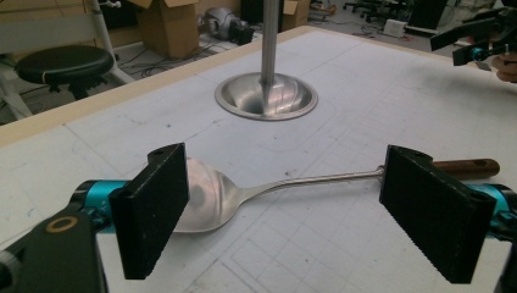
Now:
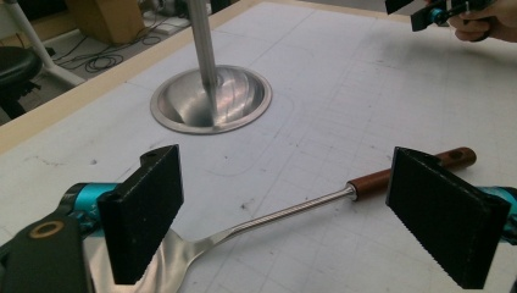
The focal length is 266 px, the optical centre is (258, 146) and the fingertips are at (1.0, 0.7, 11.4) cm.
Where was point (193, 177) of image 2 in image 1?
[247, 147]
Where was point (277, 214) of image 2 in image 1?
[315, 178]
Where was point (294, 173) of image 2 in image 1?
[332, 158]
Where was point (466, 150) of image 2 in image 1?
[491, 161]
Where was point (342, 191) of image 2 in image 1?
[372, 172]
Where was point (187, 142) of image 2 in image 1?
[243, 123]
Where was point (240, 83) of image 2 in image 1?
[290, 88]
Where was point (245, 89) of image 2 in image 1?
[294, 93]
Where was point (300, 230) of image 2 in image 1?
[334, 197]
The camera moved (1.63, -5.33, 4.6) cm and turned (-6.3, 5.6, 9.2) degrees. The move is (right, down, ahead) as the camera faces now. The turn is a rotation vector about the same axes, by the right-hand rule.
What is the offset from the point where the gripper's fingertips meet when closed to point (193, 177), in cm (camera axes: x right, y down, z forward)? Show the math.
Same point in image 1: (247, 147)
Lens distortion: small
Corrected for the turn = (247, 147) rotated by (6.3, -5.6, -9.2) degrees = (219, 122)
Parallax in y = 122 − 177 = -55 px
Pixels from centre = 122 − 146 = -24 px
Depth = (focal length × move down − pixels from centre × move ahead) ÷ parallax = (266 × (-5.33) − (-24) × 4.6) ÷ (-55) = (-1417.78 − (-110.4)) ÷ (-55) = -1307.38 ÷ (-55) = 23.8 cm
Right of the camera = (x − centre x) × depth ÷ focal length = (193 − 258) × 23.8 ÷ 266 = -5.8 cm
Down from the camera = (y − centre y) × depth ÷ focal length = (177 − 146) × 23.8 ÷ 266 = 2.8 cm
Offset = (right, down, depth) − fingertips = (-5.8, 2.8, 23.8) − (1.0, 0.7, 11.4) = (-6.8, 2.1, 12.4) cm
Between the fingers? no
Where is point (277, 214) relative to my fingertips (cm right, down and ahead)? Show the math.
Same point in image 1: (315, 178)
Lens distortion: small
Corrected for the turn = (315, 178) rotated by (6.3, -5.6, -9.2) degrees = (290, 141)
Parallax in y = 141 − 214 = -73 px
Pixels from centre = 141 − 146 = -5 px
Depth = (focal length × move down − pixels from centre × move ahead) ÷ parallax = (266 × (-5.33) − (-5) × 4.6) ÷ (-73) = (-1417.78 − (-23)) ÷ (-73) = -1394.78 ÷ (-73) = 19.1 cm
Right of the camera = (x − centre x) × depth ÷ focal length = (277 − 258) × 19.1 ÷ 266 = 1.4 cm
Down from the camera = (y − centre y) × depth ÷ focal length = (214 − 146) × 19.1 ÷ 266 = 4.9 cm
Offset = (right, down, depth) − fingertips = (1.4, 4.9, 19.1) − (1.0, 0.7, 11.4) = (0.4, 4.2, 7.7) cm
Between the fingers? no
